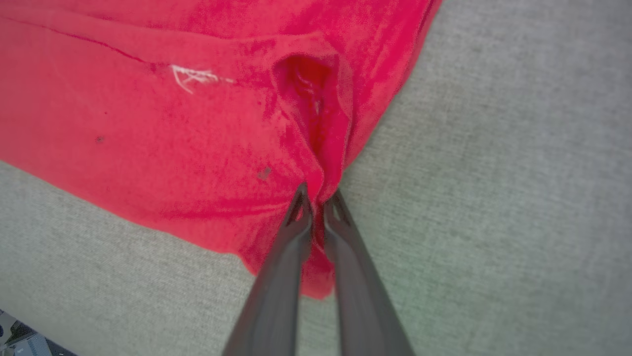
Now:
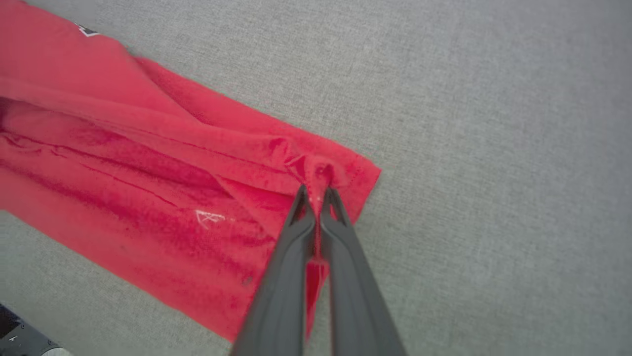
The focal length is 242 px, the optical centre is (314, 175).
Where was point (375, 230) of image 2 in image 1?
[432, 242]
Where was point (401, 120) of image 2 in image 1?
[476, 49]
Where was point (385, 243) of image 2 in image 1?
[447, 260]
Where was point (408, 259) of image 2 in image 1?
[482, 281]
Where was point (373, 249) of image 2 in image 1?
[428, 270]
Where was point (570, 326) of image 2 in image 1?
out of view
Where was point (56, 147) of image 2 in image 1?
out of view
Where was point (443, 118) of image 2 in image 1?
[552, 39]
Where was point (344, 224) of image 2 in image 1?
on the gripper
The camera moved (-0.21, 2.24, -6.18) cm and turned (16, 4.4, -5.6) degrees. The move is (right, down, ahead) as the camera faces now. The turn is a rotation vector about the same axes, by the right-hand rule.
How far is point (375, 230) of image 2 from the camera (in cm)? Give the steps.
In image 1: (432, 242)
Lens distortion: small
Without the rotation = (432, 242) rotated by (-16, -4.4, 5.6) degrees = (413, 331)
Shift in y = 331 - 230 = 101 px
Pixels from centre = 331 - 175 = 156 px
Depth = (focal length * move down - pixels from centre * move ahead) / shift = (242 * 2.24 - 156 * (-6.18)) / 101 = (542.08 - (-964.08)) / 101 = 1506.16 / 101 = 14.9 cm
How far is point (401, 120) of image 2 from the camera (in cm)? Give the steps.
In image 1: (476, 49)
Lens distortion: small
Without the rotation = (476, 49) rotated by (-16, -4.4, 5.6) degrees = (445, 142)
Shift in x = 445 - 401 = 44 px
Pixels from centre = 445 - 314 = 131 px
Depth = (focal length * move right - pixels from centre * move ahead) / shift = (242 * (-0.21) - 131 * (-6.18)) / 44 = (-50.82 - (-809.58)) / 44 = 758.76 / 44 = 17.2 cm
